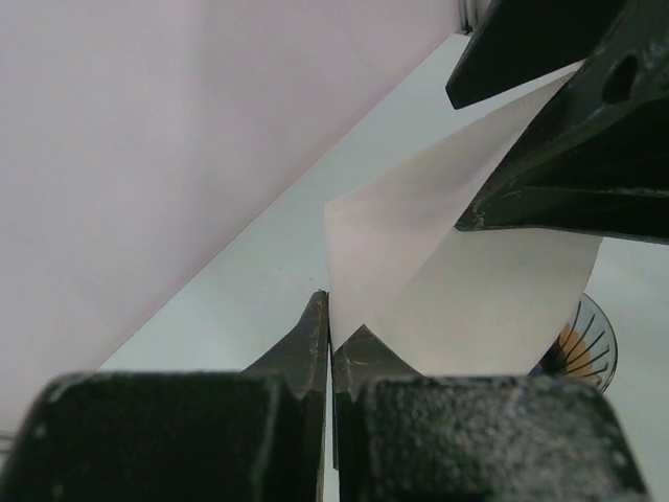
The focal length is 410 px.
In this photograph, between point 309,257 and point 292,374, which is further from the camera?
point 309,257

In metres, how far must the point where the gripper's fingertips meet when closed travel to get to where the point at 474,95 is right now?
0.11

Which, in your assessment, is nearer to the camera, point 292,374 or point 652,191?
point 292,374

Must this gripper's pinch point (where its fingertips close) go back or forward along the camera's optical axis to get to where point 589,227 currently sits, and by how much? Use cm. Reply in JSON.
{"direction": "back", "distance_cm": 2.7}

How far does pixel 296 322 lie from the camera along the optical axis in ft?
2.05

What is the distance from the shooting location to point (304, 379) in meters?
0.08

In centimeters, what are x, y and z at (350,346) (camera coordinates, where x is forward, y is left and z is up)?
(9.5, -0.3, -2.1)

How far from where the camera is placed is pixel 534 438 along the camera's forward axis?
3.1cm

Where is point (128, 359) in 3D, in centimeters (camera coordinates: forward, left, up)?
(70.7, 36.6, -18.4)

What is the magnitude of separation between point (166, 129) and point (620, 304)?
641mm

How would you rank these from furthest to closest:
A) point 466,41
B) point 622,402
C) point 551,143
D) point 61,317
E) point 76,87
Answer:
point 466,41, point 61,317, point 76,87, point 622,402, point 551,143

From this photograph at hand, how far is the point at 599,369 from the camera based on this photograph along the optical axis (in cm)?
29.3

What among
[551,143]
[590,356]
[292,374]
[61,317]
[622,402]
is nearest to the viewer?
[292,374]

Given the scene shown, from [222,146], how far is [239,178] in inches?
2.68

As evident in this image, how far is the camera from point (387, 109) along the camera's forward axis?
0.80 m

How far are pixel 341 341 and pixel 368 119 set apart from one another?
766 millimetres

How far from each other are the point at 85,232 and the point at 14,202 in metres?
0.09

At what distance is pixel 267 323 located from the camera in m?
0.64

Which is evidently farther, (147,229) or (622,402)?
(147,229)

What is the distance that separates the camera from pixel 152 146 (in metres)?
0.59

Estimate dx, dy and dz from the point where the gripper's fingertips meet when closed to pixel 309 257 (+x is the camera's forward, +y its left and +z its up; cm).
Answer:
(53.0, 4.5, 1.1)

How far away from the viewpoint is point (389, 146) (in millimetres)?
748

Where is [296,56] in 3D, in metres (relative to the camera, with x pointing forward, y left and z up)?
(0.661, 0.068, 0.320)

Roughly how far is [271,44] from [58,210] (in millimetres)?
391

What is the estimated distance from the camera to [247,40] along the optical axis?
1.958ft

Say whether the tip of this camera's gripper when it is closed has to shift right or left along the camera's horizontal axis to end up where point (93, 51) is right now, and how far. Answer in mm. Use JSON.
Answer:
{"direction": "left", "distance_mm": 293}

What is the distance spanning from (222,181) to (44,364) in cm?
41.6
